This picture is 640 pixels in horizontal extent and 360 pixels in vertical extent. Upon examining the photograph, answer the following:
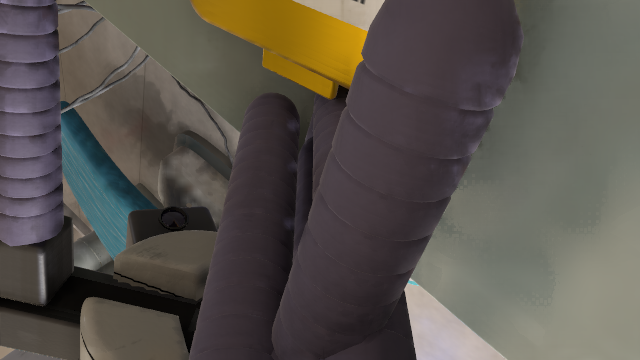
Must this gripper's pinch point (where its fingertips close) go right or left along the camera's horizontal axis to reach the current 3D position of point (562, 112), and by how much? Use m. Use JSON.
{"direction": "right", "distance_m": 0.062}

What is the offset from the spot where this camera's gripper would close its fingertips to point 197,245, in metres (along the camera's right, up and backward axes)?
(-0.041, -0.044, -0.011)

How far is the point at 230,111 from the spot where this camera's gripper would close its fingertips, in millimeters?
55

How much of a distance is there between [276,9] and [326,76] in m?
0.020

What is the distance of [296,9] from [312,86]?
20 millimetres

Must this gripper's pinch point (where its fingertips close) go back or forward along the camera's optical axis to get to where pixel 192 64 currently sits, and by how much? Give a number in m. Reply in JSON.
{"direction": "forward", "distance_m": 0.040}

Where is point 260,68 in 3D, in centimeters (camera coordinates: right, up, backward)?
(-2.2, 4.1, -15.8)

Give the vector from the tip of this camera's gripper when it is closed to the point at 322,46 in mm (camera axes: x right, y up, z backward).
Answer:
(3, 10, 39)

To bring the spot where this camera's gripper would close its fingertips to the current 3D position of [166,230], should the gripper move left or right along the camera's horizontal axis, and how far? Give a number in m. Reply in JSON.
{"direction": "left", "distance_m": 0.056}

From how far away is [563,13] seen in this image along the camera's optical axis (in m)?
0.096

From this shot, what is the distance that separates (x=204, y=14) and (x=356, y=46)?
48mm

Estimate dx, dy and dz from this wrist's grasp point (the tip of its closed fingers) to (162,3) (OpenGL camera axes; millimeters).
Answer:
(-61, 49, -33)

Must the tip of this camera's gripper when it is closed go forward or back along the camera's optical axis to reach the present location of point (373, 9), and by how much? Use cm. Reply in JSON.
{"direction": "back", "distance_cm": 5.1}

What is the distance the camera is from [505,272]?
0.457 ft

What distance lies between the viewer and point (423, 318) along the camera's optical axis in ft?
4.988

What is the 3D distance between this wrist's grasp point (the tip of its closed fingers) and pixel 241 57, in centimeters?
4.3

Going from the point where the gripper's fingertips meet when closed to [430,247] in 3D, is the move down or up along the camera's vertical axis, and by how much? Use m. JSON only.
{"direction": "down", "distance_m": 0.045}

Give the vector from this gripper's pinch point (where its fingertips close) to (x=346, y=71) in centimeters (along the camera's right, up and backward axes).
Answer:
(0.8, 0.4, 4.0)

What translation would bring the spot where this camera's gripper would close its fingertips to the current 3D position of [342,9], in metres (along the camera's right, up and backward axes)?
(0.007, 0.015, 0.047)

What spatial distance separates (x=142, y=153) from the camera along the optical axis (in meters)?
2.137
